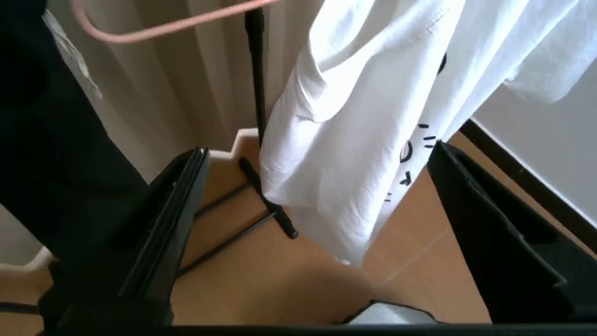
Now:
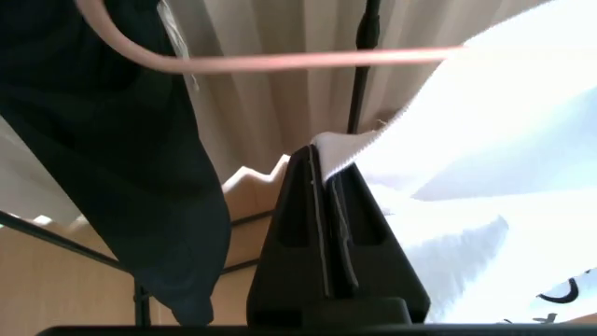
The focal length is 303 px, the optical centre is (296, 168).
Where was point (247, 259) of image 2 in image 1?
[189, 261]
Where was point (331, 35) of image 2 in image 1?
[221, 26]
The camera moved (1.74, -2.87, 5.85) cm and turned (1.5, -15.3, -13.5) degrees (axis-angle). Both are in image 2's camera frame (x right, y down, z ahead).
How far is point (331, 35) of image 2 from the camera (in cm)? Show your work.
Match in image 1: (221, 26)
Lens distortion: small
With the camera's turn undone = (221, 26) rotated by (-1.5, 15.3, 13.5) degrees = (336, 34)
Parallax in x = 336 − 331 = 5 px, too small to triangulate
Estimated depth ≈ 75.8 cm
